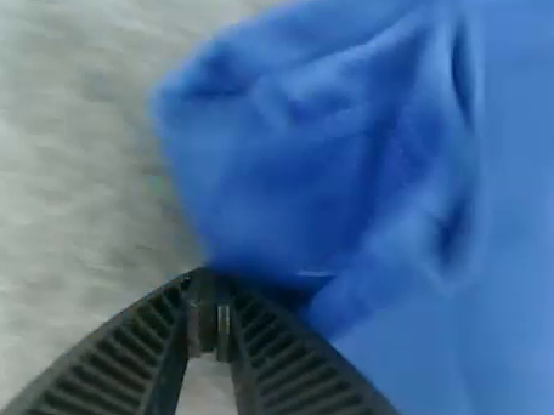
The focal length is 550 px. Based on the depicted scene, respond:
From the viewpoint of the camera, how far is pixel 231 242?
13.8 cm

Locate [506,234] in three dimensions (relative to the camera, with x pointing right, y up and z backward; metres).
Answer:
(0.059, -0.007, -0.144)

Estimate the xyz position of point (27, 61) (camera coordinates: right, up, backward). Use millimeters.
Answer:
(-60, 35, -130)

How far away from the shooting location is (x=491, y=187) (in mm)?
141

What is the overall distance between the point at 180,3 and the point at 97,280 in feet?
0.246

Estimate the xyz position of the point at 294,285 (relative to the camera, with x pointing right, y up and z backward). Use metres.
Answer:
(0.004, -0.020, -0.141)

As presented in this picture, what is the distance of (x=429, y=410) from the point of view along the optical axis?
160 mm

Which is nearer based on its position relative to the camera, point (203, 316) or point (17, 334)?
point (203, 316)

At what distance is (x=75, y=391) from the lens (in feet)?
0.285

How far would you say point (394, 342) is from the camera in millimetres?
152

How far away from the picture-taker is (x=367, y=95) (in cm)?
13.4

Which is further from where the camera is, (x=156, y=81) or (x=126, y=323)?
(x=156, y=81)

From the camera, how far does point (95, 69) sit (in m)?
0.132

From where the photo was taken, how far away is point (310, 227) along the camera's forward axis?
14.1 cm

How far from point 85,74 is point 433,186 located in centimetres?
9.0

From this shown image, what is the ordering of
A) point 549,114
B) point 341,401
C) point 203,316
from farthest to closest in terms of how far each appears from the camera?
point 549,114
point 203,316
point 341,401

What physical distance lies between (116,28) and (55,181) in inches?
1.63

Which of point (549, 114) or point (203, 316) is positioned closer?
point (203, 316)

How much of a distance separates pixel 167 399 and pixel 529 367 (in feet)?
0.348

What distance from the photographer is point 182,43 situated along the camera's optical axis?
0.133 m

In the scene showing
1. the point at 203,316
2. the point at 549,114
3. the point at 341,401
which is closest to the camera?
the point at 341,401

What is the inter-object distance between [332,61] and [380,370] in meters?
0.084
